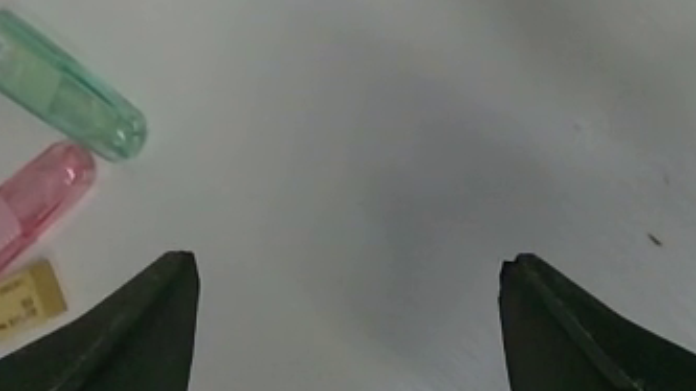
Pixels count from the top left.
- If the camera pans right, does the yellow eraser leave the frame earlier or later than whatever is at the centre right now?
1. earlier
2. later
- 1
- Dragging the yellow eraser to the left in the image: away from the centre or toward the centre?
1. away from the centre
2. toward the centre
- 1
